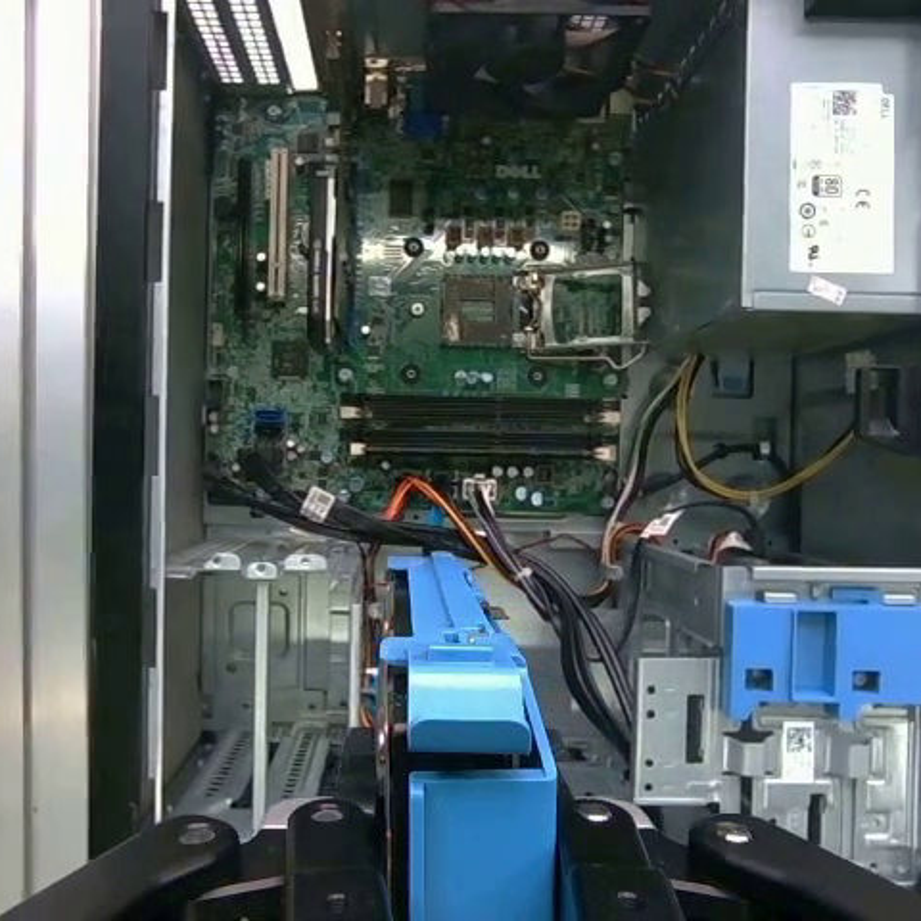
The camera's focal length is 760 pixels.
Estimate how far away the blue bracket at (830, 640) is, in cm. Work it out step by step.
Actual size: about 4.4 cm
Edges: (830, 595), (830, 708)
Apparent size = 708 - 595 = 113 px
Distance from the camera = focal length * actual size / apparent size = 760 * 4.4 / 113 = 29.6 cm
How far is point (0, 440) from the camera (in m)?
0.47
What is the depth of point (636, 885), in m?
0.09
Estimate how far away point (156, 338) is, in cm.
29.8
